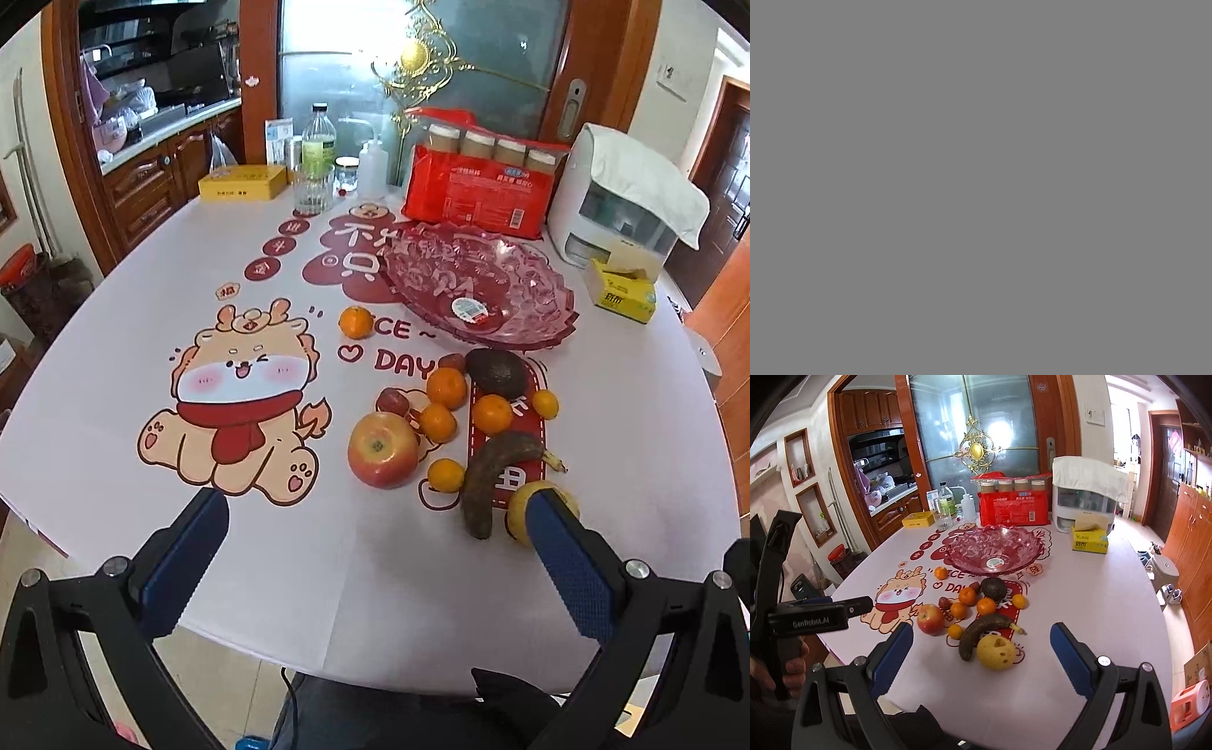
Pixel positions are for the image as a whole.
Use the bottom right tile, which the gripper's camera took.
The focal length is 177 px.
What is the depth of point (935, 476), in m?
0.859
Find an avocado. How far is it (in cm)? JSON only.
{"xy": [993, 588], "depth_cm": 40.7}
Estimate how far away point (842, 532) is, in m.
1.303
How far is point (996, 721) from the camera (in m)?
0.225
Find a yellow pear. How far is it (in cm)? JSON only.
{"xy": [996, 652], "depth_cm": 27.7}
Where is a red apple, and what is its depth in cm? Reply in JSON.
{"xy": [931, 618], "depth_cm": 35.6}
